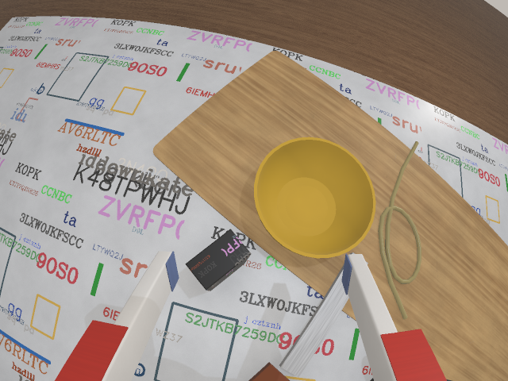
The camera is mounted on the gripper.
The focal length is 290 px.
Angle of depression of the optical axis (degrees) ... 69
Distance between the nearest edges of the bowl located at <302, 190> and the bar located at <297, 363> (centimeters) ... 2.1
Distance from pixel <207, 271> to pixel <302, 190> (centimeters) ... 14.7
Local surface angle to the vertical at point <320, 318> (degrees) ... 89
